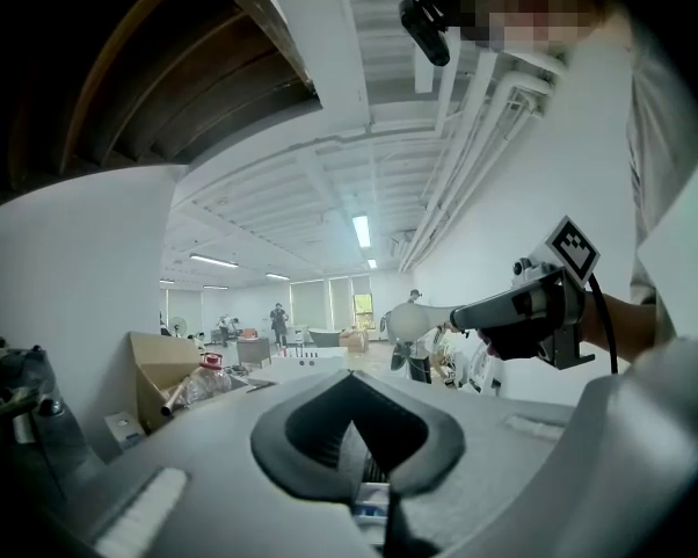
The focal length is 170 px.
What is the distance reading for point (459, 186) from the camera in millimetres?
1360

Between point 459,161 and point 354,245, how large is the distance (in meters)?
2.481

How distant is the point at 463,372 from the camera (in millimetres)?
1951

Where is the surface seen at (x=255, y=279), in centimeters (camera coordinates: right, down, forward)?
(-255.1, -0.9, 445.1)

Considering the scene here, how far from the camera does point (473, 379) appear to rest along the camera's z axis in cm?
151.7

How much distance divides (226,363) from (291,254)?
334.2cm

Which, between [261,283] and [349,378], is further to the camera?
[261,283]

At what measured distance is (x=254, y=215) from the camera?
2.270 meters

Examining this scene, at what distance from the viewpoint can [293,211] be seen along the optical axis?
7.689 feet

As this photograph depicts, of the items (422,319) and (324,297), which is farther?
(324,297)

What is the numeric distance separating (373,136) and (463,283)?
2.037m

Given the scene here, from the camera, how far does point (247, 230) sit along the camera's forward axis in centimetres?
268.0

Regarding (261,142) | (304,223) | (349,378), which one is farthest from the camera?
(304,223)

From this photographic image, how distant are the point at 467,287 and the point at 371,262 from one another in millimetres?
2640

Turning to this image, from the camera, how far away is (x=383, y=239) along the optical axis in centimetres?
361.7

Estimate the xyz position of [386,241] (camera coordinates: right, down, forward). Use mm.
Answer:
(812, -803, 3692)

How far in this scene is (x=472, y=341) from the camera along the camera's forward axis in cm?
187.2
